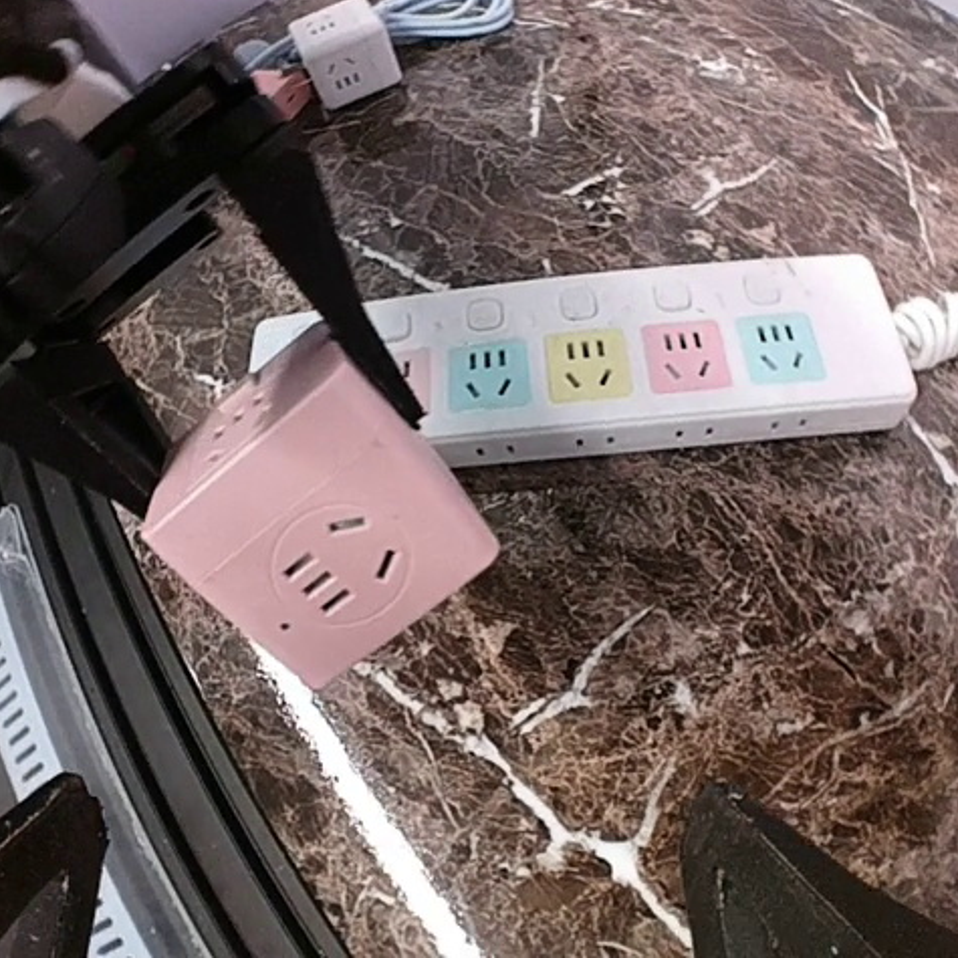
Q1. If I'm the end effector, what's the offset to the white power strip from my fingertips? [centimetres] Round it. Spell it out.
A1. Ten centimetres to the right, one centimetre up, twenty centimetres forward.

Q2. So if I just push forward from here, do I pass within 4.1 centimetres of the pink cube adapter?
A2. Yes.

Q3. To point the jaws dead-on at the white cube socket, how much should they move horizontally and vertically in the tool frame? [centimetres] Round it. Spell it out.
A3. Four centimetres to the left, seventeen centimetres up.

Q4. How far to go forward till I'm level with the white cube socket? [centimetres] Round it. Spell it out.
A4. Forty-one centimetres.

